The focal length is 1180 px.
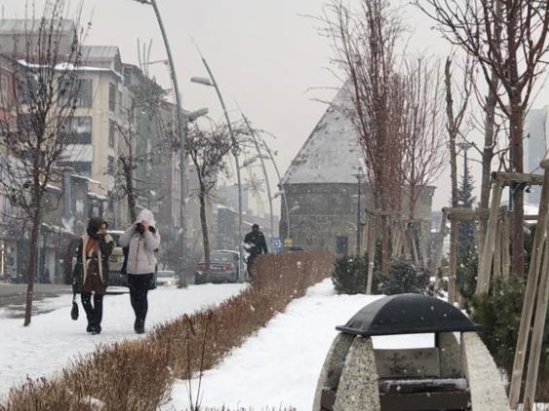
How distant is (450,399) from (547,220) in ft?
10.8

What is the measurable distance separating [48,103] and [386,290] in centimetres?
709

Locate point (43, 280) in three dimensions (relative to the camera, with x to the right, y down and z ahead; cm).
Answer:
(-1288, 416, 6554)

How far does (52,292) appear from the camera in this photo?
31.9 meters

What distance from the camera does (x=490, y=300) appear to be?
31.0 ft

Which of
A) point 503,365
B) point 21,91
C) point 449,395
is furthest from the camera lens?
point 21,91

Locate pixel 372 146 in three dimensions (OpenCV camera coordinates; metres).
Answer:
(2.12, -1.28, 25.62)

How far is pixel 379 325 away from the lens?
4558 millimetres

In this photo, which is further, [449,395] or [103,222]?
[103,222]

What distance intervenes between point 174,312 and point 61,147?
3.88m

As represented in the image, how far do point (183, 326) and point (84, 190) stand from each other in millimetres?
67479

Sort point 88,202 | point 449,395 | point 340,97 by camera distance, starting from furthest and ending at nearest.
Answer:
point 88,202 → point 340,97 → point 449,395

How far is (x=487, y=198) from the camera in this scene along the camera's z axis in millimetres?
17721

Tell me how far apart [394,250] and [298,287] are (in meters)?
2.57

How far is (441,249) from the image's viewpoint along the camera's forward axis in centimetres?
2206

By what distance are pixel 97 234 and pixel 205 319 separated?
15.9 ft

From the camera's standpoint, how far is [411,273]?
21.9m

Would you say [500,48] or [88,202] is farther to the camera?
[88,202]

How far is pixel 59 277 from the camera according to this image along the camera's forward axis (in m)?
64.3

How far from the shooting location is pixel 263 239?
119 ft

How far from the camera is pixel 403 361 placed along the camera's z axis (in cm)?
538

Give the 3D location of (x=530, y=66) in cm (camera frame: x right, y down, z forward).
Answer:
(223, -121, 1030)

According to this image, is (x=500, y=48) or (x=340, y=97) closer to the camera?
(x=500, y=48)
